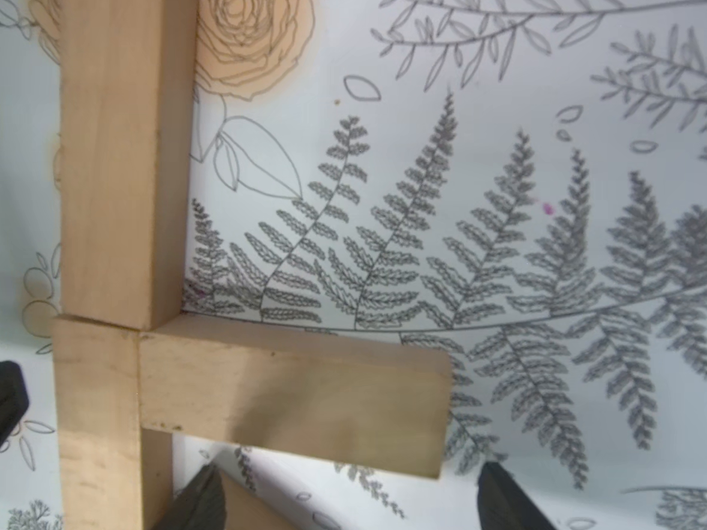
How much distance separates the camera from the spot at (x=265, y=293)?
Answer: 0.107 m
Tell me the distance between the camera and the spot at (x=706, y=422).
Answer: 0.098 m
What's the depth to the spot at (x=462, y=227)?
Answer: 0.098 m
